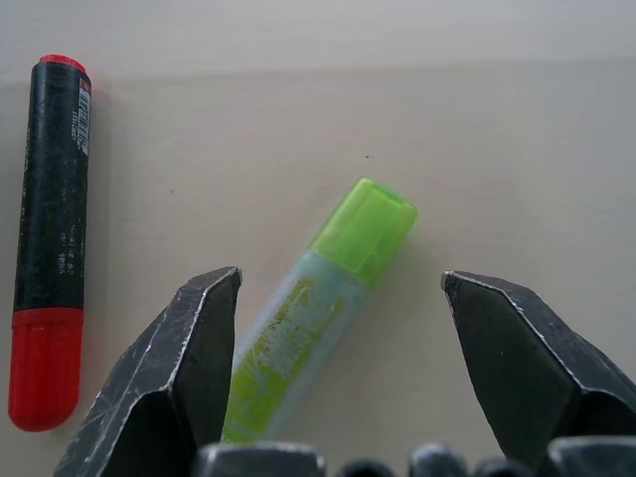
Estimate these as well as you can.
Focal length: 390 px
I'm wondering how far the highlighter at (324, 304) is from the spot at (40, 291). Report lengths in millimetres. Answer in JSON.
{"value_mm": 84}
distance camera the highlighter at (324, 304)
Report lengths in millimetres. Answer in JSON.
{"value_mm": 119}
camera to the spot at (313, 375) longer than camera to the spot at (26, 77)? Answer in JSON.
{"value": false}
